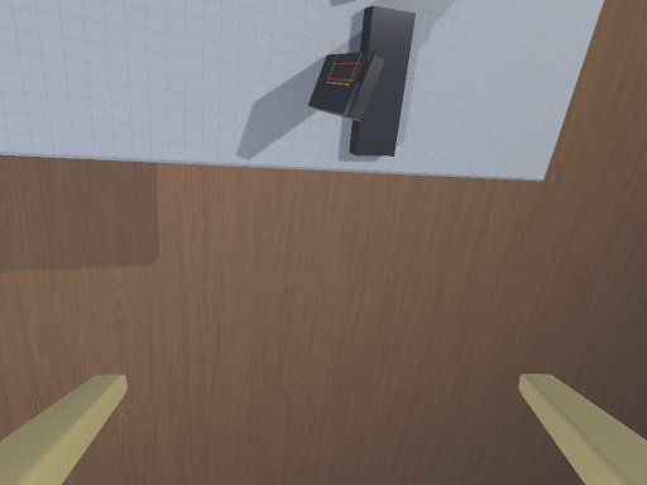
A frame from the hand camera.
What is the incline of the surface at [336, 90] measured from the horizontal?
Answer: roughly 90 deg
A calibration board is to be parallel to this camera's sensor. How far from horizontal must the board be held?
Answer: roughly 32 deg
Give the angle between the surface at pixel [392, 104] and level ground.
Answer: roughly 0 deg
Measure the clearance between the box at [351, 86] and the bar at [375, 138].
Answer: roughly 0.5 inches
